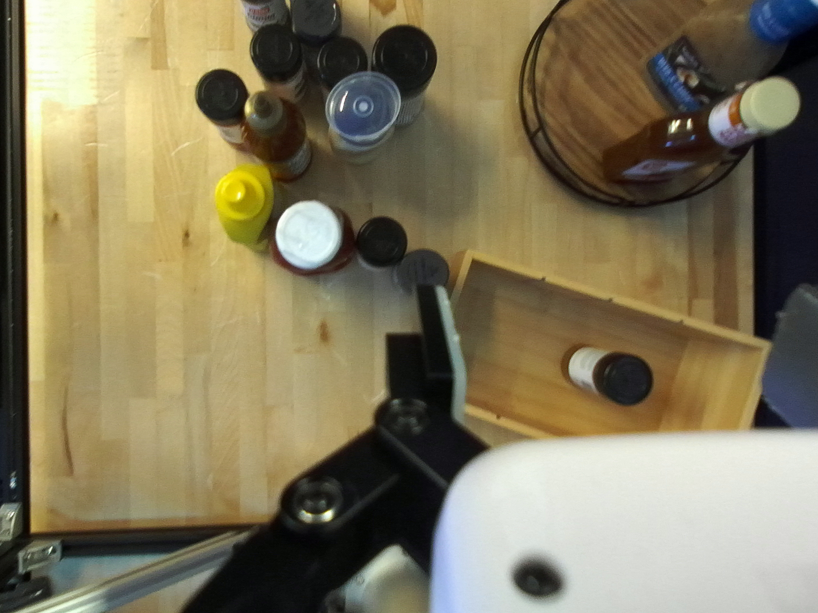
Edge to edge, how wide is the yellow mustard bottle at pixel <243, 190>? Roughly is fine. A grasp on the yellow mustard bottle at pixel <243, 190> requires a jaw opening of about 2 inches.
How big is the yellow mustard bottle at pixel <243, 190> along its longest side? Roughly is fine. At full length, the yellow mustard bottle at pixel <243, 190> measures close to 3 inches.
